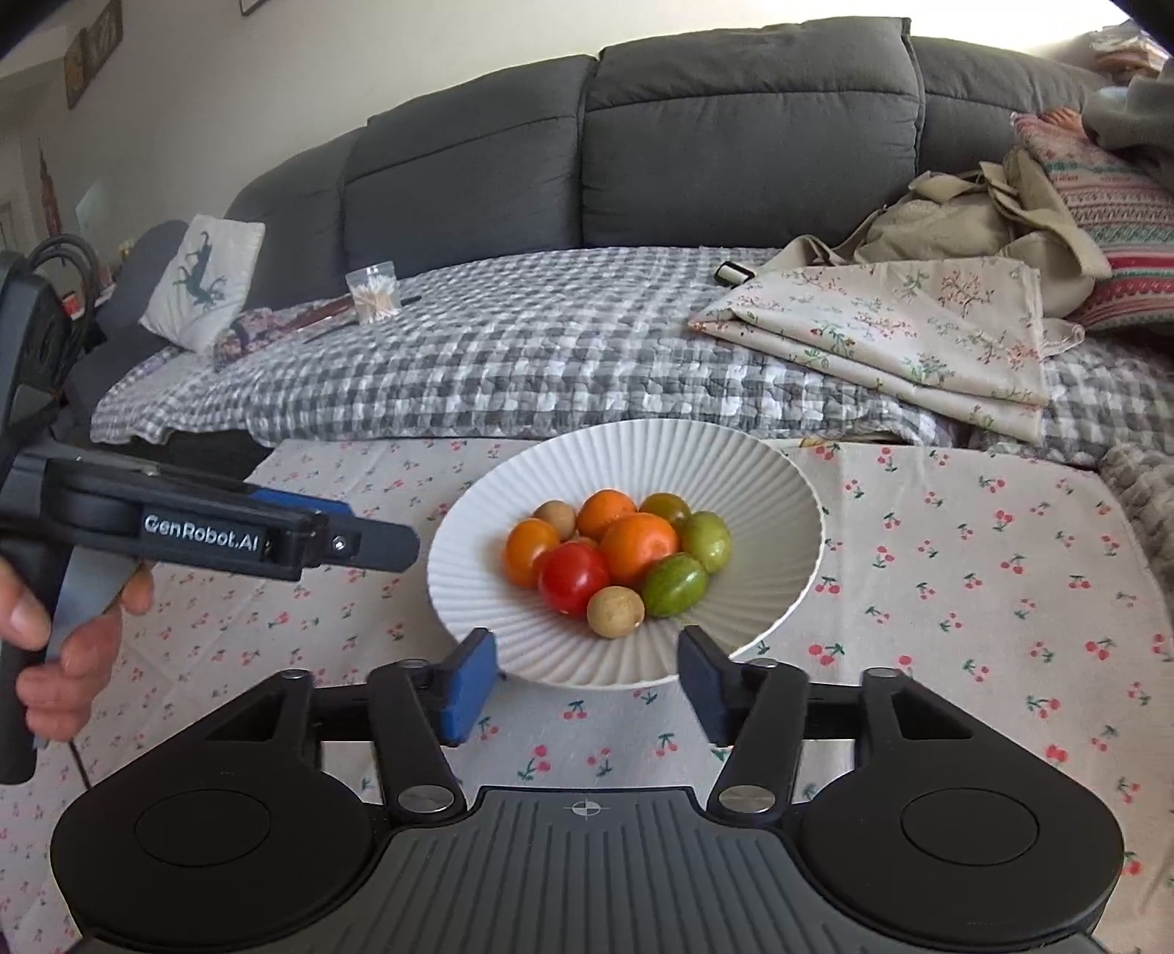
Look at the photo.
the red tomato at pixel [574, 578] width, estimated ... 37 millimeters
lens-to-tan fruit at pixel [615, 613] distance ... 249 millimeters
the tan fruit at pixel [615, 613] grip opening ... 27 millimeters
distance from the red tomato at pixel [574, 578] to the tan fruit at pixel [615, 613] ... 28 millimeters
depth to the bowl at pixel [771, 470] ... 307 millimeters
